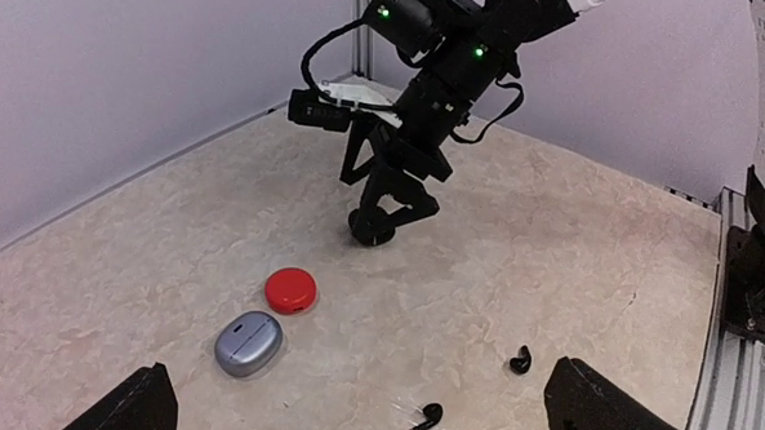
* **fingertip distance (the grey case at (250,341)):** 288 mm
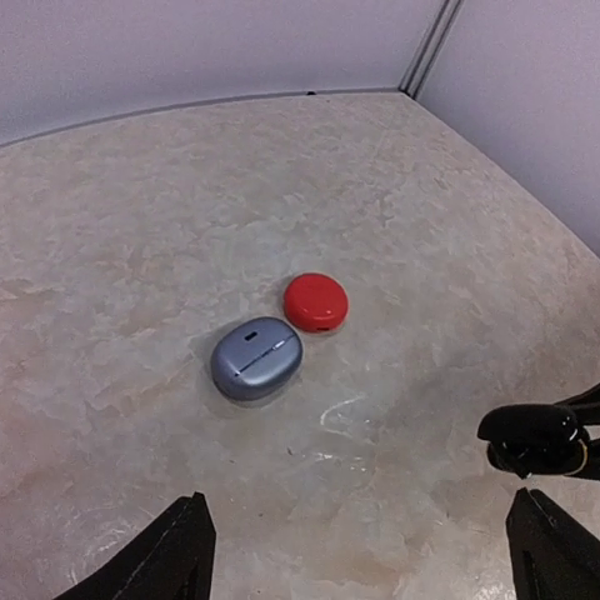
* **fingertip distance (the grey case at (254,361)):** 182 mm
